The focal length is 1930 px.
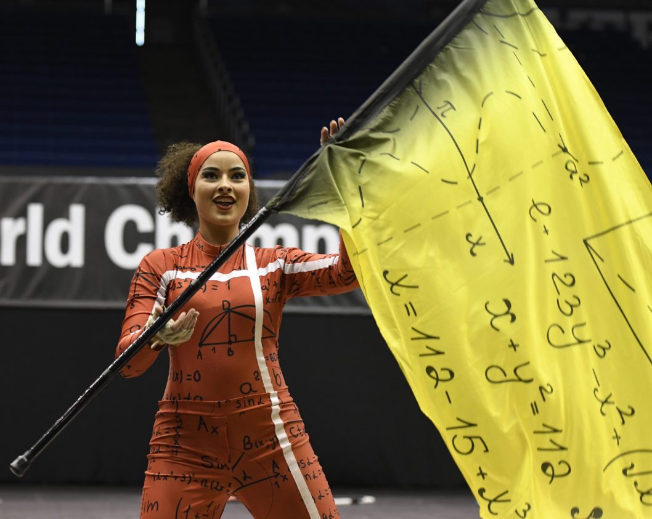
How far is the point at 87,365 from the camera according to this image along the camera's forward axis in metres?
15.2

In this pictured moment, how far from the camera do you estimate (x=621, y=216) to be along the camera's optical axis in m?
5.26

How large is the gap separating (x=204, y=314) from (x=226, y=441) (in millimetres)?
378

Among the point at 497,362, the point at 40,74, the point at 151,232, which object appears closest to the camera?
the point at 497,362

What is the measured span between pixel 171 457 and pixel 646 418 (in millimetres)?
1390

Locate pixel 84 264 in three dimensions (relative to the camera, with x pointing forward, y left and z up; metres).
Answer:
(14.64, 1.83, -0.04)

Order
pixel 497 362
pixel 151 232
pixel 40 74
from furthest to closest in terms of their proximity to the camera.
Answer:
pixel 40 74
pixel 151 232
pixel 497 362

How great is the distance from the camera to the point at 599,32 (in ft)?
100

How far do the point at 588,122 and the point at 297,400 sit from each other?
10.0m

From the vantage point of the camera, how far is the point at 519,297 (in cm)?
513

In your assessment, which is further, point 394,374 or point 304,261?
point 394,374

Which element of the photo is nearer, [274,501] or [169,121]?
[274,501]

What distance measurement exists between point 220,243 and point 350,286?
1.66 feet

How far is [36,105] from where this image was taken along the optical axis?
81.7 feet

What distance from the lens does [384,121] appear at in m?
5.39

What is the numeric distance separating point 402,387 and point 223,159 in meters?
9.59

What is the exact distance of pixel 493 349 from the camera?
200 inches

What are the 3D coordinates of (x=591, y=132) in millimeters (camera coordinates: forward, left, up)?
(5395, -743, 354)

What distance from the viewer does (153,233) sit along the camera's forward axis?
14.6 m

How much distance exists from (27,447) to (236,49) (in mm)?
14195

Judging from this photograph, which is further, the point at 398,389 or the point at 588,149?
the point at 398,389

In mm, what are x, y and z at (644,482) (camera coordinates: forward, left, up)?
(4926, -812, -569)

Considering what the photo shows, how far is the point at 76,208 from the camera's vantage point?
14.7 m
